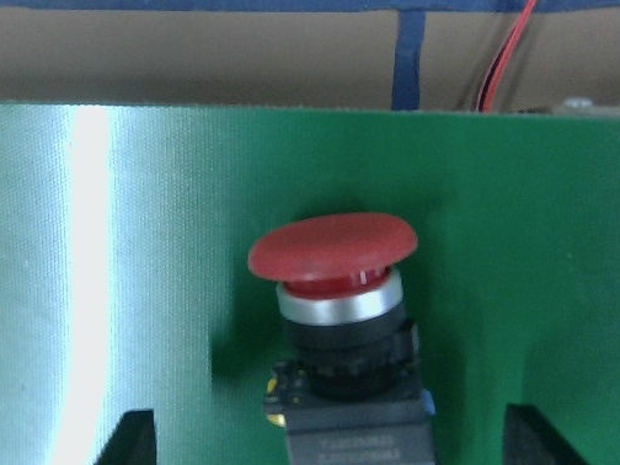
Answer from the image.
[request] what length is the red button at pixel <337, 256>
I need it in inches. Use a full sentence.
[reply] A ruler laid along the red button at pixel <337, 256> would read about 1.6 inches.
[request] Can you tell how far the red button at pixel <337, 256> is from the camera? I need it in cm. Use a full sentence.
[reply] The z-distance from the camera to the red button at pixel <337, 256> is 13.4 centimetres.
